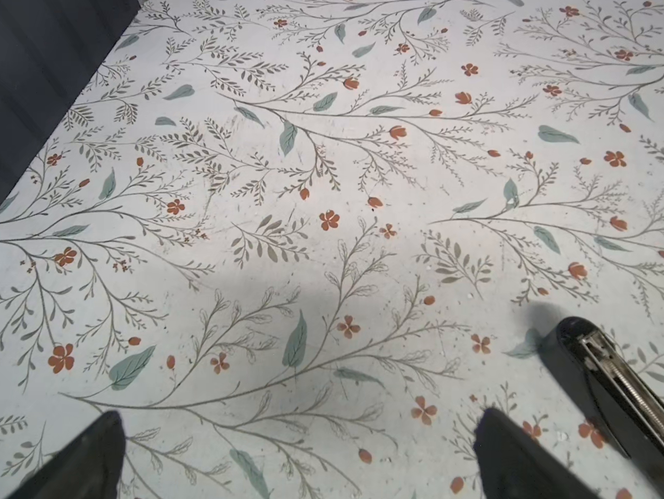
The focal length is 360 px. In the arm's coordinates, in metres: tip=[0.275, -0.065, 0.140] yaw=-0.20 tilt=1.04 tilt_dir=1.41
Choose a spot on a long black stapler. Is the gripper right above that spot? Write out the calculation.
Long black stapler: pixel (647, 414)
Spot straight below the gripper: (312, 454)
Gap right in the picture ~ 0.171 m
Gap up in the picture ~ 0.012 m
Picture right, in the arm's axes = (cos(yaw), sin(yaw)) = (cos(-0.20), sin(-0.20)) = (0.980, -0.199)
Picture up, in the arm's axes = (-sin(yaw), cos(yaw)) = (0.199, 0.980)
Move = gap right * picture right + gap up * picture up = 0.171 * (0.980, -0.199) + 0.012 * (0.199, 0.980) = (0.170, -0.022) m
New position = tip + move = (0.275, -0.065) + (0.170, -0.022) = (0.445, -0.087) m
Distance to move = sqrt(0.170**2 + (-0.022)**2) = 0.171 m
Lined up (within 0.02 m)? 0.171 >= 0.02, so no
